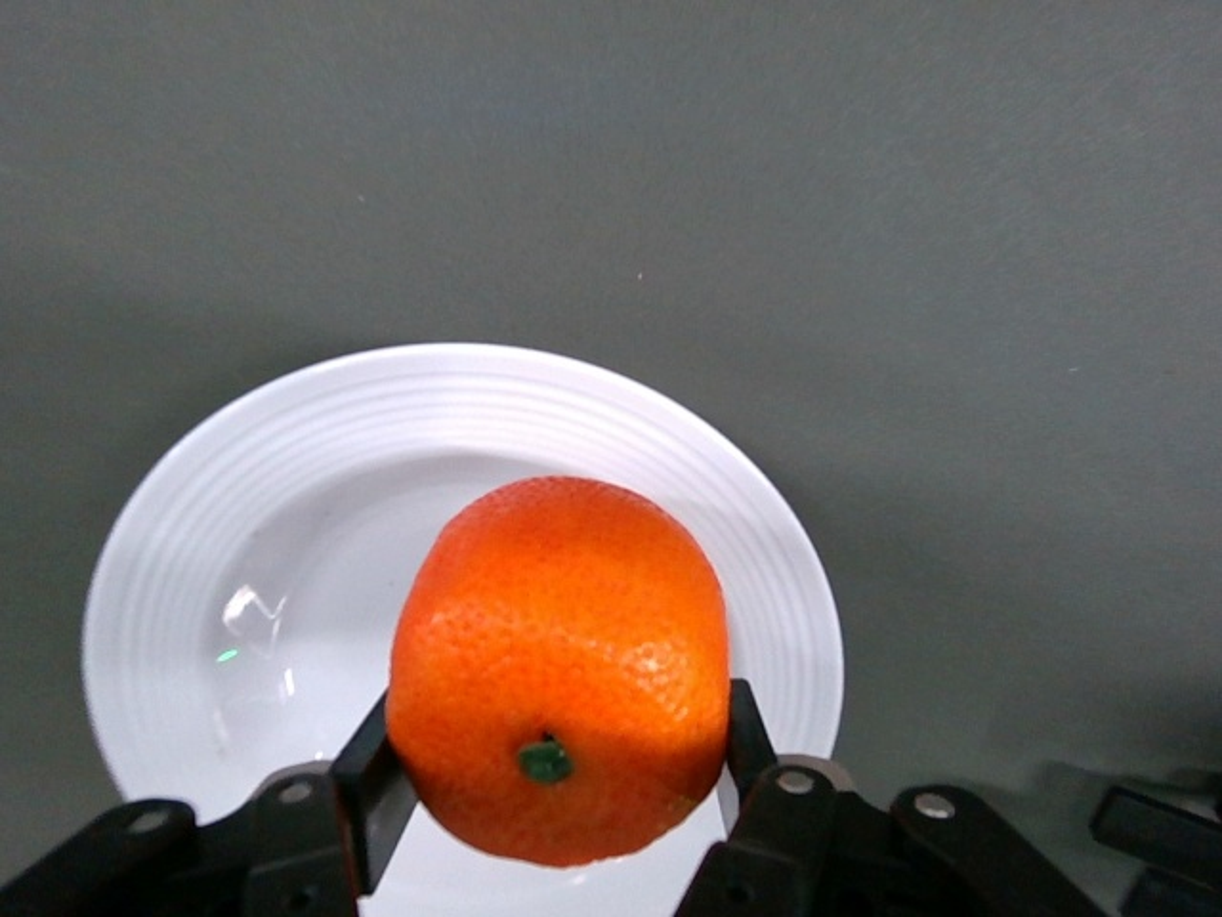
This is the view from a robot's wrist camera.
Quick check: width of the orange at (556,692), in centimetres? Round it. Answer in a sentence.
In reality, the orange at (556,692) is 6 centimetres wide.

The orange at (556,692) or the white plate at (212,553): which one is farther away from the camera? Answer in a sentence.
Between the white plate at (212,553) and the orange at (556,692), the one that lies farther from the camera is the white plate.

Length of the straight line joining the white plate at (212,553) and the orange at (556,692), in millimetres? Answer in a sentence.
The Euclidean distance from the white plate at (212,553) to the orange at (556,692) measures 142 millimetres.

